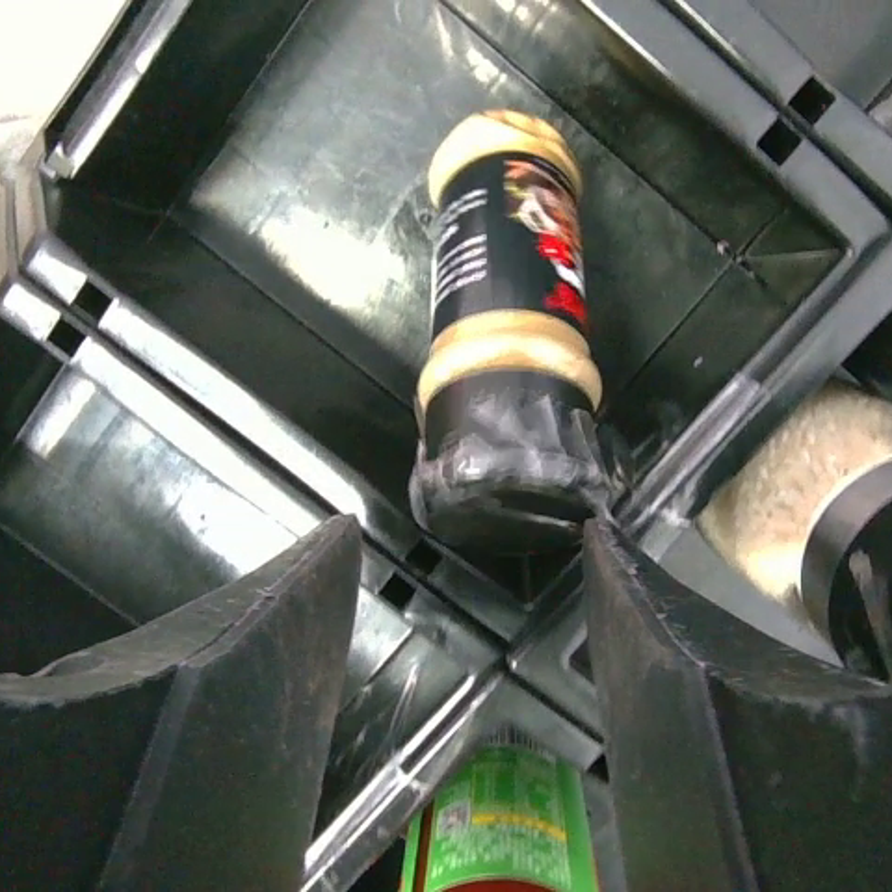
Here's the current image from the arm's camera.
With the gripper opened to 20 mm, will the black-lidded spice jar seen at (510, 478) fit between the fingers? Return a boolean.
False
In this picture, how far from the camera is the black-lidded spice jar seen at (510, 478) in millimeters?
136
